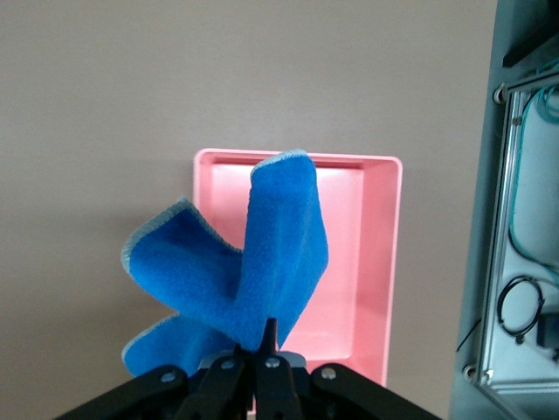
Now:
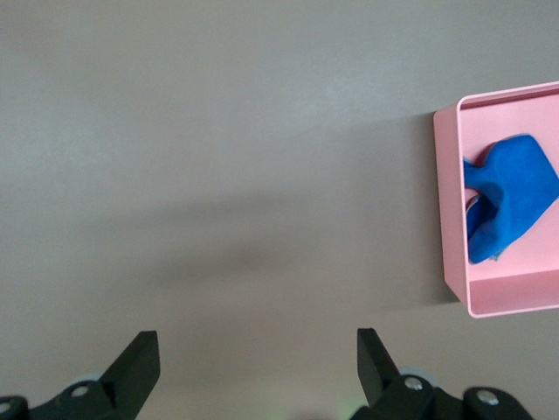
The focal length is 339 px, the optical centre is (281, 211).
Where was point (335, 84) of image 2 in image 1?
[93, 105]
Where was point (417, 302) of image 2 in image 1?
hidden
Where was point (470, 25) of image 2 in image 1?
[257, 74]
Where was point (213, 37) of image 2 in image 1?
out of view
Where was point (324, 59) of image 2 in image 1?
[82, 72]
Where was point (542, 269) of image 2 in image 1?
[319, 356]
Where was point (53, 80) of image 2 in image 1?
out of view
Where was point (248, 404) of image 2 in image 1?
out of view
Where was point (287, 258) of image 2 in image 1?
[7, 308]
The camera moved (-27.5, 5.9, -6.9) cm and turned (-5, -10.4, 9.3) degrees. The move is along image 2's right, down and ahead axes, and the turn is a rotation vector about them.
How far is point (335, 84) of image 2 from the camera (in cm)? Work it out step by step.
Match in image 1: (93, 105)
Lens distortion: small
Corrected for the turn = (93, 105) rotated by (5, 10.4, -9.3) degrees = (147, 108)
Disparity in x = 147 − 335 = -188 px
Pixels from centre = 147 − 281 = -134 px
Depth = (focal length × move right − pixels from centre × move ahead) / disparity = (339 × (-27.5) − (-134) × (-6.9)) / (-188) = (-9322.5 − 924.6) / (-188) = -10247.1 / (-188) = 54.5 cm
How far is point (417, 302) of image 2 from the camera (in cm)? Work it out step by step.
Match in image 1: hidden, so can't triangulate
Depth by eye ≈ 61.1 cm
